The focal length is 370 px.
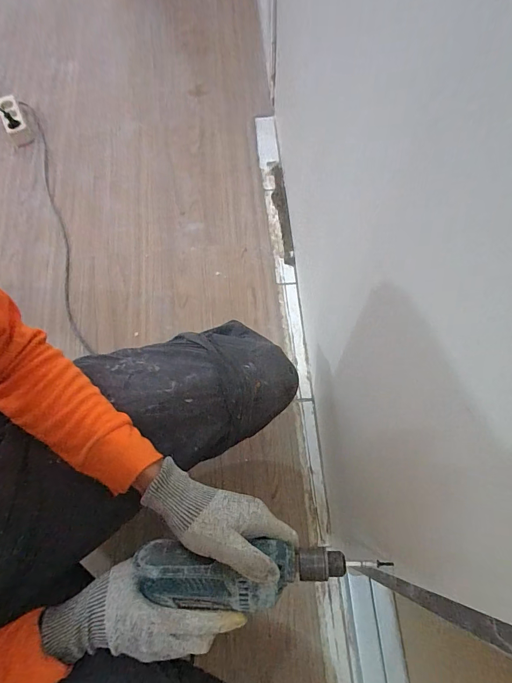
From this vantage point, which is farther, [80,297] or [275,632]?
[80,297]

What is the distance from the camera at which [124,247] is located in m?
1.014

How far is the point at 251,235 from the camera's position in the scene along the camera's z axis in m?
1.017

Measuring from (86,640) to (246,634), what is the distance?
13.98 inches

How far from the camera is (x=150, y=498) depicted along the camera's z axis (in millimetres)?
367

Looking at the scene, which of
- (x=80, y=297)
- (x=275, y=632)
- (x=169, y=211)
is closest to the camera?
(x=275, y=632)

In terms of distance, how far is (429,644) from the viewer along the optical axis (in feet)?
1.658

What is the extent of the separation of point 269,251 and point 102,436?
2.311 feet

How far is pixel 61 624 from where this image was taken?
1.097 feet

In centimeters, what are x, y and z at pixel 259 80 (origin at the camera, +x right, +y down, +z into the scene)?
(1.2, -79.6, 131.4)

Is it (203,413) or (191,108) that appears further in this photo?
(191,108)

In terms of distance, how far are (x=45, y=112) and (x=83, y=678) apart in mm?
1496

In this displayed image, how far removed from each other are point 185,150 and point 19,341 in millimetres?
921

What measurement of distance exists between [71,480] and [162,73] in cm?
140.5

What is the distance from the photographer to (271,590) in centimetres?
32.4

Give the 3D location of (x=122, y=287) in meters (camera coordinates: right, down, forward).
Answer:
(-0.326, -0.119, 0.937)

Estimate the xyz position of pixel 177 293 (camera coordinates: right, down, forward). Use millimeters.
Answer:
(-191, -105, 928)

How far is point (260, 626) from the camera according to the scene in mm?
578

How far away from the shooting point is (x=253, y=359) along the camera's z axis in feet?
1.768

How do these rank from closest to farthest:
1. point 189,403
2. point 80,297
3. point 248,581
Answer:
point 248,581 < point 189,403 < point 80,297

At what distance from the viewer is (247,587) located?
326mm

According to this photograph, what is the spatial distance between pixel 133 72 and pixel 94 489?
1.534 metres

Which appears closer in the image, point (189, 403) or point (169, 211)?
point (189, 403)
